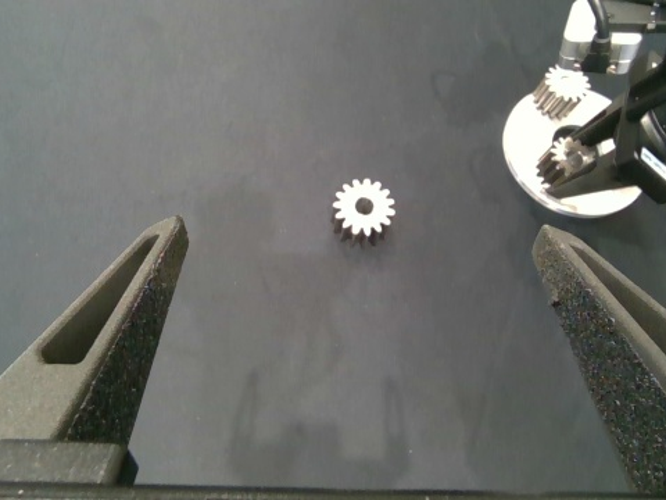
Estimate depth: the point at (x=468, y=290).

Approx. 38.5cm

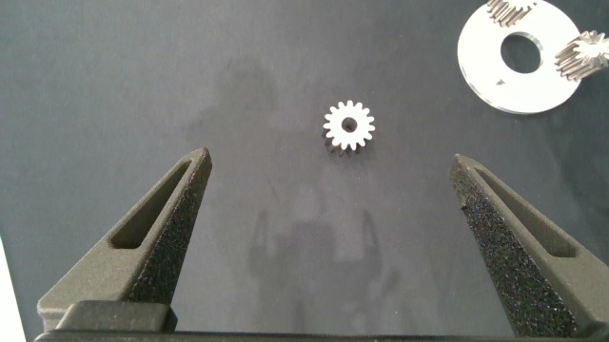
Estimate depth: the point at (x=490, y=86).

Approx. 33.7cm

